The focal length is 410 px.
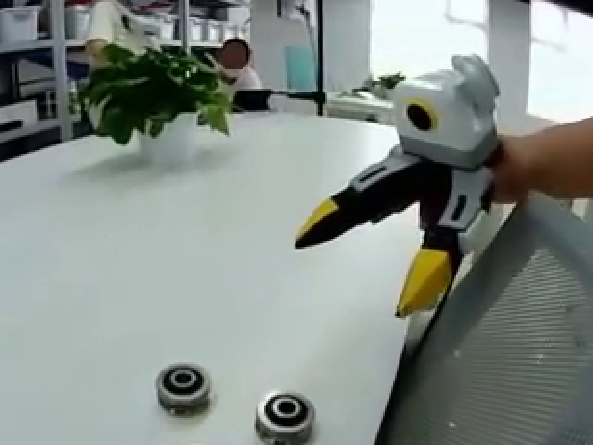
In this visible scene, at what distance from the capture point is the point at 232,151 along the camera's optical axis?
3.607 ft

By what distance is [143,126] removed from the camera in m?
0.868

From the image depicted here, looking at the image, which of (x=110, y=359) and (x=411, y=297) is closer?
(x=411, y=297)

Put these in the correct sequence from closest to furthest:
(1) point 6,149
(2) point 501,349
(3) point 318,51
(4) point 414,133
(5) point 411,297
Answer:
1. (5) point 411,297
2. (2) point 501,349
3. (4) point 414,133
4. (3) point 318,51
5. (1) point 6,149

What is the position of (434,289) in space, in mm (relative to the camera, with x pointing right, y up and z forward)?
(85, -38, 237)

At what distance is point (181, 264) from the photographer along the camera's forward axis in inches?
18.83

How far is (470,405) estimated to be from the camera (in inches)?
10.28

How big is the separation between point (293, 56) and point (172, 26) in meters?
1.896

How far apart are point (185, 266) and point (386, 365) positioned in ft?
0.861

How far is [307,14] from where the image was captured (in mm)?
2162

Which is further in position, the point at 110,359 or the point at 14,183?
the point at 14,183

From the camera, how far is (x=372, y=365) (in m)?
0.342

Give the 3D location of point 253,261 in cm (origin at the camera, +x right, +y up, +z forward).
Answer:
(-5.4, -4.8, 50.5)

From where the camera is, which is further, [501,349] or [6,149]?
[6,149]

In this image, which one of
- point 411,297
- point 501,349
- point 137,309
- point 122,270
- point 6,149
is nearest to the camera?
point 411,297

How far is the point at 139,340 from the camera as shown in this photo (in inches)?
13.36

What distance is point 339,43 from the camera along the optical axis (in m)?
5.335

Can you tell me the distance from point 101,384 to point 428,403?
0.275 meters

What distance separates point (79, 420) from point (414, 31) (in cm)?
572.8

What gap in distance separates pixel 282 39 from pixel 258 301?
5.595 m

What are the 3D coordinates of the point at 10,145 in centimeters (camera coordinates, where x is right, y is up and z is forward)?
(-199.4, 63.8, 237.8)

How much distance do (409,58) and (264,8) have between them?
210.3 centimetres

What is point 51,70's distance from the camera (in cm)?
260.0
